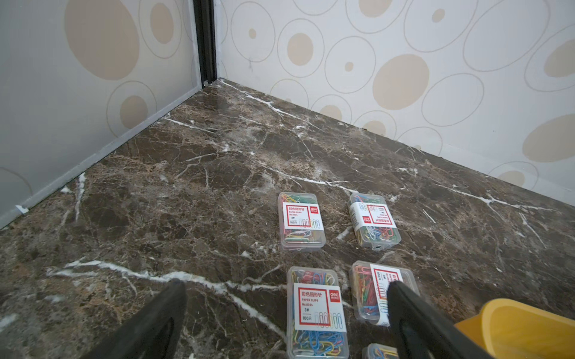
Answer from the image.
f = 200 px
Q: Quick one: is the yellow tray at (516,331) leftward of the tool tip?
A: No
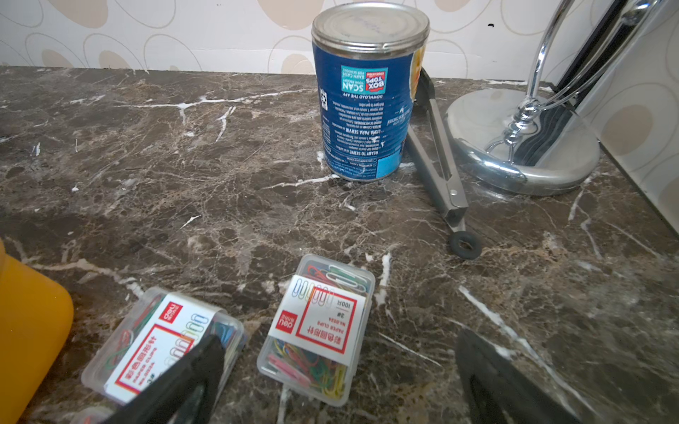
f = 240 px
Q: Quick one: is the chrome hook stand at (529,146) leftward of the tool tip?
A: No
